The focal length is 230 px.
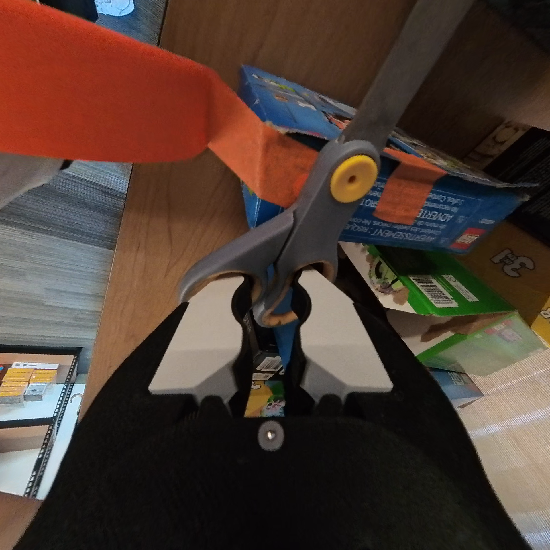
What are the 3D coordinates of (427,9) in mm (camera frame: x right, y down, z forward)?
(41, -71, 62)

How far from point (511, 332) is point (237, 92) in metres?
0.323

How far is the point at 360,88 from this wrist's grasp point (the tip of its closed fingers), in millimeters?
185

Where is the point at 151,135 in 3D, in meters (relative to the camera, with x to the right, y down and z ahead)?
(-0.043, -0.048, 0.079)

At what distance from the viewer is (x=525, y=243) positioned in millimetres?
235

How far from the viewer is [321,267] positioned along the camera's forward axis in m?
0.118

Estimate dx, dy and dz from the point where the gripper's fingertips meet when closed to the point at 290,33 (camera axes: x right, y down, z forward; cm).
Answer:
(1.4, -16.8, 2.0)

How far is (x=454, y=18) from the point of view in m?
0.063

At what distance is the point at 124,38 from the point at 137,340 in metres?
0.426

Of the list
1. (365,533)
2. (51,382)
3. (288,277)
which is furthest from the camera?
(51,382)

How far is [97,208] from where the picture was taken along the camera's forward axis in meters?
1.352

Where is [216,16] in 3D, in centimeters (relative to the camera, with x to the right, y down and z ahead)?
(-4.0, -17.8, 15.8)

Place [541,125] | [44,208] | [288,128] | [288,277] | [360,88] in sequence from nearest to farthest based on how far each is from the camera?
[288,128] → [288,277] → [360,88] → [541,125] → [44,208]

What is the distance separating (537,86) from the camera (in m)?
0.245

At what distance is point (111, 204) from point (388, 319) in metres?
1.616

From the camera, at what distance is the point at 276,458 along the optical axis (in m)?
0.047

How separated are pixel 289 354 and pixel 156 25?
1356mm

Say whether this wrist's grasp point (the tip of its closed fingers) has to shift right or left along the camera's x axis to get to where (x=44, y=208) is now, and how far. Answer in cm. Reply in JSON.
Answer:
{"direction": "left", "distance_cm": 128.7}

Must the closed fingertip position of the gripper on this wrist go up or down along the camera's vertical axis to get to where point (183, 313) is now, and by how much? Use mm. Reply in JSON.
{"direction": "down", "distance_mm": 28}

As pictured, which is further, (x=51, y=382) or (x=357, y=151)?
(x=51, y=382)

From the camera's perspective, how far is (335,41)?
0.598ft

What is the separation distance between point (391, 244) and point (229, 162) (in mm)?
98

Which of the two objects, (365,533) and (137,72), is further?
(137,72)

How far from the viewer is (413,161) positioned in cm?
10.6

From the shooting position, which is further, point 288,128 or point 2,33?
point 288,128

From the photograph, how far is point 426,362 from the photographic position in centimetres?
22.7

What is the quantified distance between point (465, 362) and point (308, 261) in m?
0.274
